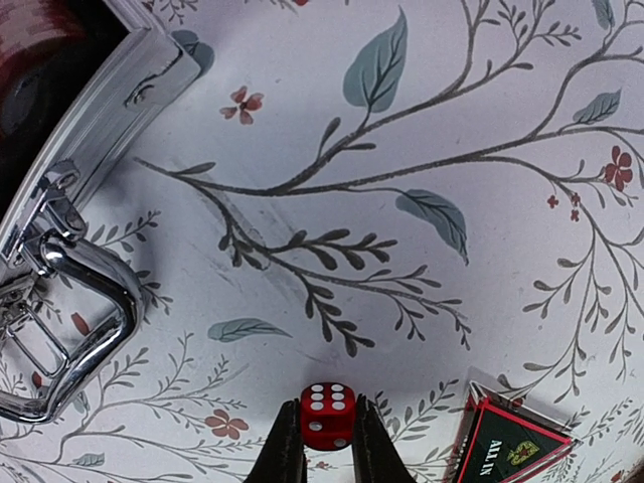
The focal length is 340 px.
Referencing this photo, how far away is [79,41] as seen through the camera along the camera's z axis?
0.051 metres

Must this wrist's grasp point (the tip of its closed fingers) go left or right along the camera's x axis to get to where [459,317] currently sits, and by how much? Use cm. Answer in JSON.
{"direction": "right", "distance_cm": 3.9}

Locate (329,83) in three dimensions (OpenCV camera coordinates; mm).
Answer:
(2, -42, 85)

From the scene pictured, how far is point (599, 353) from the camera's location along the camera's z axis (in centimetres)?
9.8

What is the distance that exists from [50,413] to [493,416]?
0.168m

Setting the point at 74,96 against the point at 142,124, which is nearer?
the point at 74,96

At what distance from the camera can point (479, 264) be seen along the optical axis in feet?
0.305

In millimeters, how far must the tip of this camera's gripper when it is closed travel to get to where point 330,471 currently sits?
35

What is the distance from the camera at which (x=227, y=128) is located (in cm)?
8.8

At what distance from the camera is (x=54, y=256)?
0.066 meters

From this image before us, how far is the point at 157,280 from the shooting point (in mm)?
95

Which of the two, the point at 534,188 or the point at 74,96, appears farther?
the point at 534,188

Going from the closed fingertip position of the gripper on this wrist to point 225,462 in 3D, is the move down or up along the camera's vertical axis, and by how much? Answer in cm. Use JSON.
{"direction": "down", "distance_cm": 3.1}

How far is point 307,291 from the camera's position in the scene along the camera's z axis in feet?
0.311

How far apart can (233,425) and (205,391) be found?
0.016 meters

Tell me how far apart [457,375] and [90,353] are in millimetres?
119

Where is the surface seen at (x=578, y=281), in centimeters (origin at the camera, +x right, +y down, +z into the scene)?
(8.6, 1.4, 9.4)

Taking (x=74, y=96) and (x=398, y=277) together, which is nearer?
(x=74, y=96)

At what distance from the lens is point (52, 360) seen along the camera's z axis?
0.102 metres

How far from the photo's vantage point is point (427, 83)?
0.085 meters

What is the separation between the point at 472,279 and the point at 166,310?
0.093m

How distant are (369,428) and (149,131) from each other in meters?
0.099

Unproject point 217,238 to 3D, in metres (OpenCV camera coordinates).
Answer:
(-0.029, 0.000, 0.093)

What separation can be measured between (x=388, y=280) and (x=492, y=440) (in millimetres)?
73

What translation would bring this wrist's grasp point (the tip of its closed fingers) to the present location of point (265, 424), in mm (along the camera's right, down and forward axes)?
(-21, 10, 10)
